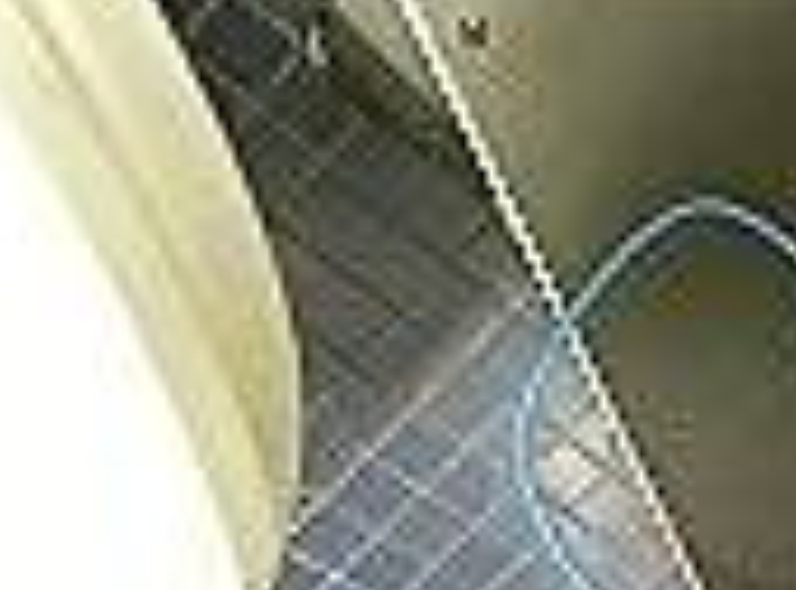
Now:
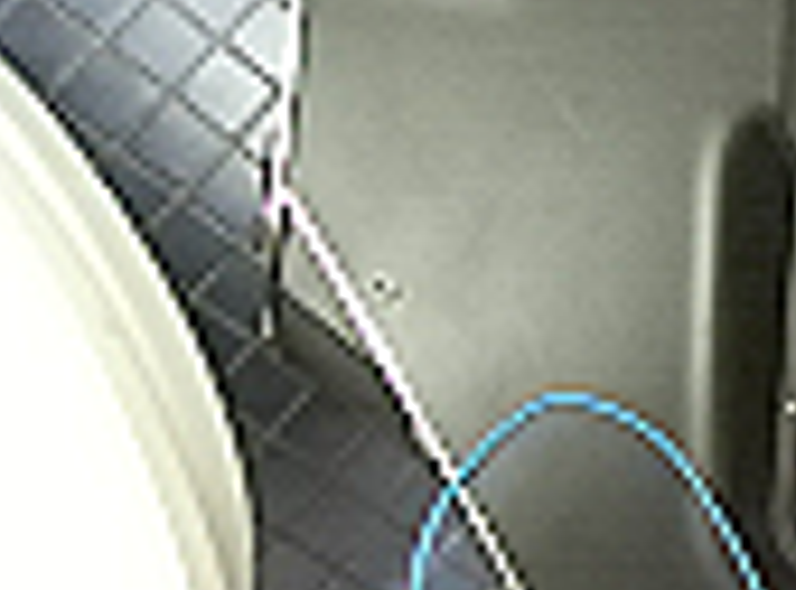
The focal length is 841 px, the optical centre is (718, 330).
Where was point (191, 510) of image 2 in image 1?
[205, 384]
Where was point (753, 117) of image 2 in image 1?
out of view
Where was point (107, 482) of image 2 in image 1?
[74, 344]
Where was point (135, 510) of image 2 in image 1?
[120, 388]
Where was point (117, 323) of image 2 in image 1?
[64, 86]
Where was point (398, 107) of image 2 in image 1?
out of view
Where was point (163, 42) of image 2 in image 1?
out of view
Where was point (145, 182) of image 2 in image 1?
out of view
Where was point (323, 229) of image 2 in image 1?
out of view
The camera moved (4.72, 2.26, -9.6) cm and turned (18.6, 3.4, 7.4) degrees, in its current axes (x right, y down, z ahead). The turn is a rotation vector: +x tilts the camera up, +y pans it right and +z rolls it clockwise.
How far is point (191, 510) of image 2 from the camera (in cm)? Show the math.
Match in image 1: (205, 384)
Lens distortion: small
Corrected for the turn = (205, 384) rotated by (-18.6, -3.4, -7.4) degrees = (112, 764)
Shift in y = 764 − 510 = 254 px
Pixels from centre = 764 − 330 = 434 px
Depth = (focal length × move down − pixels from centre × move ahead) ÷ shift = (841 × 2.26 − 434 × (-9.6)) ÷ 254 = (1900.66 − (-4166.4)) ÷ 254 = 6067.06 ÷ 254 = 23.9 cm
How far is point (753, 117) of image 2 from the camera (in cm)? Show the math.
Match in image 1: out of view, so can't triangulate
Depth by eye ≈ 41.6 cm
